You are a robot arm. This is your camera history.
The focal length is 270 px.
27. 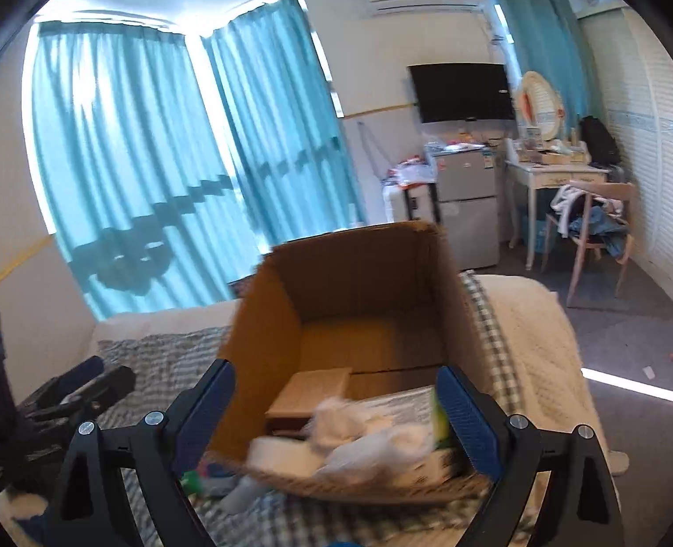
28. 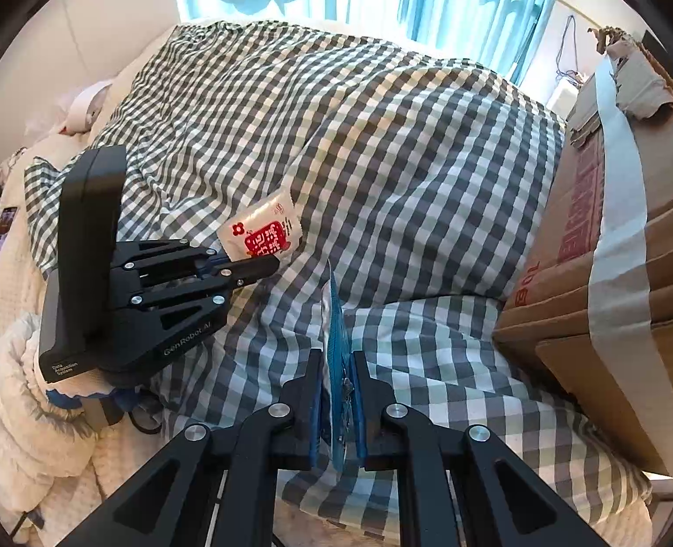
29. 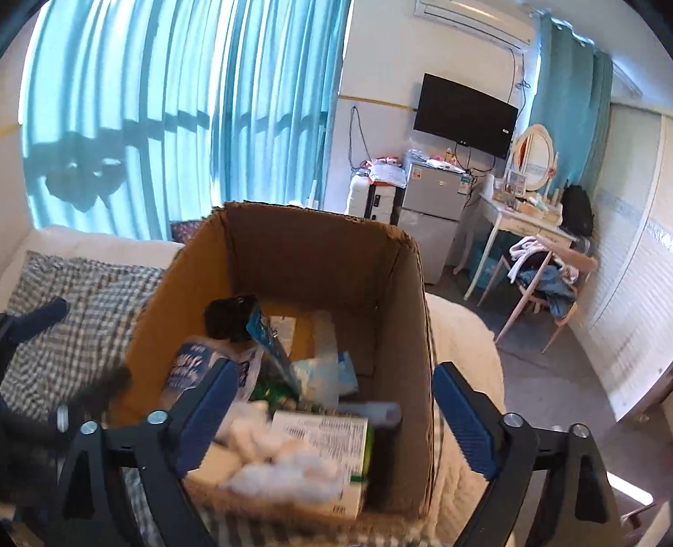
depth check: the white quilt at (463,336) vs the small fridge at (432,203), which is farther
the small fridge
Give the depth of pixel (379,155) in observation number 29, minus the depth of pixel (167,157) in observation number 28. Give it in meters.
1.54 m
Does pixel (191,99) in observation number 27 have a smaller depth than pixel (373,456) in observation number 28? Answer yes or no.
no
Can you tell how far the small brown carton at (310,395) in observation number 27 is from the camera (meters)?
0.27 m
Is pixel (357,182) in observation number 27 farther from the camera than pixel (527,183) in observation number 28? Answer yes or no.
yes
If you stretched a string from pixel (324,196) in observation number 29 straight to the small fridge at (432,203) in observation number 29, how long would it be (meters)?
0.84 m
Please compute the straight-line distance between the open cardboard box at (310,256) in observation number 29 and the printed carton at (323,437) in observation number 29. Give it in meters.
0.22 m
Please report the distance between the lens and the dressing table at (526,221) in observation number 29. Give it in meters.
1.42 m
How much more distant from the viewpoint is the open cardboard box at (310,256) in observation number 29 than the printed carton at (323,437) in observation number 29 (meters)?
0.17 m
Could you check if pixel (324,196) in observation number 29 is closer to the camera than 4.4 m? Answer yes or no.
yes
